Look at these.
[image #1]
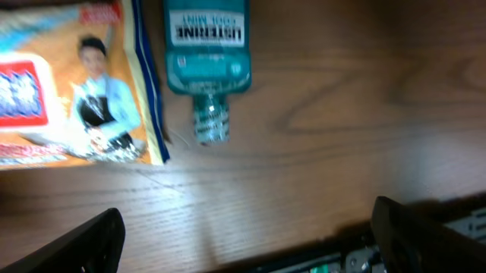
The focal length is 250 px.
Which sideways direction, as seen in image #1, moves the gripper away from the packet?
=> Right.
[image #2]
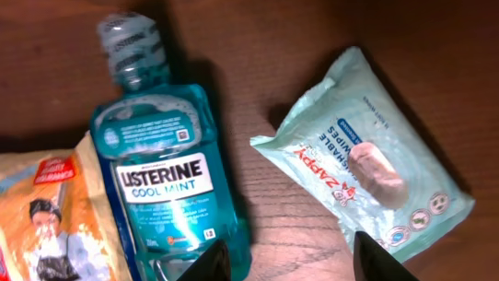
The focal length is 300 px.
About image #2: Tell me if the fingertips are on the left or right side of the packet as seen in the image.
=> Left.
